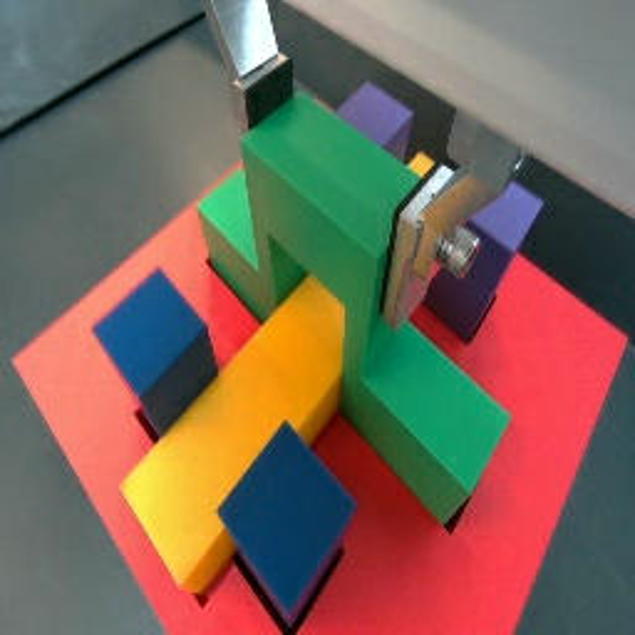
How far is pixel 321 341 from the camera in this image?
170 mm

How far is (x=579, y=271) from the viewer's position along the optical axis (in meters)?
0.273

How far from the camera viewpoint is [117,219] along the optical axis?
0.304 metres

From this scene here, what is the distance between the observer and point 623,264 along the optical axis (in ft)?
0.825

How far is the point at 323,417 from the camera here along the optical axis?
0.570 ft

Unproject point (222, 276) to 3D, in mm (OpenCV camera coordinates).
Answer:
(-52, -18, 227)

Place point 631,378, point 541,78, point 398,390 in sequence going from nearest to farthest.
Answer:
point 541,78 → point 398,390 → point 631,378

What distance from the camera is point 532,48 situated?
0.060 m

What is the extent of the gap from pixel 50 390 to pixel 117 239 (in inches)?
5.23

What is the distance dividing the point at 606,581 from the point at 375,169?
214mm

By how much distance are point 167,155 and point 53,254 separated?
109 millimetres

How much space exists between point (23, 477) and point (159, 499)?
13.9 centimetres

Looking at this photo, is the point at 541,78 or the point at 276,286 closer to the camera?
the point at 541,78

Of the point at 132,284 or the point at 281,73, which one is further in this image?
the point at 132,284

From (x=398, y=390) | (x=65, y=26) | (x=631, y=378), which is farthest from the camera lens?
(x=65, y=26)

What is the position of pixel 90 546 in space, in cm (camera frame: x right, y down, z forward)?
(-11.9, 9.3, 20.7)

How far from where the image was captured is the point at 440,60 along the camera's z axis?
0.235 ft

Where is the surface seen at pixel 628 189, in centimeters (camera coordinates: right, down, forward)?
(5.0, -1.5, 6.0)

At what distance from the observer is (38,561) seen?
0.203m

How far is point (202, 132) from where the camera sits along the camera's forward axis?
0.350 meters

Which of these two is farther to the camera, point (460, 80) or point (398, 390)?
point (398, 390)

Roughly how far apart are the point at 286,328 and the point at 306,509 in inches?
2.73

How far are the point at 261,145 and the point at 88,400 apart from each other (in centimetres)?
12.6
